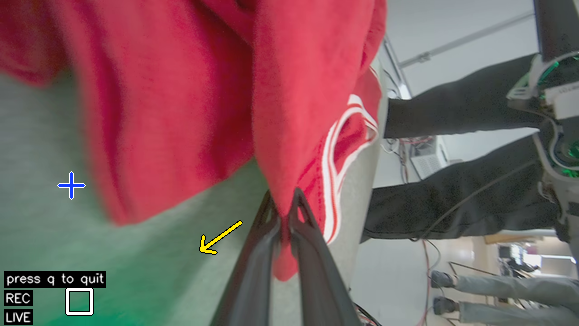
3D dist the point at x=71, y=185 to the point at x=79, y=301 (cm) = 3.9
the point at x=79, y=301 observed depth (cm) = 6.9
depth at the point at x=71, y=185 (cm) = 7.0
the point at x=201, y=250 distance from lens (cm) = 9.8
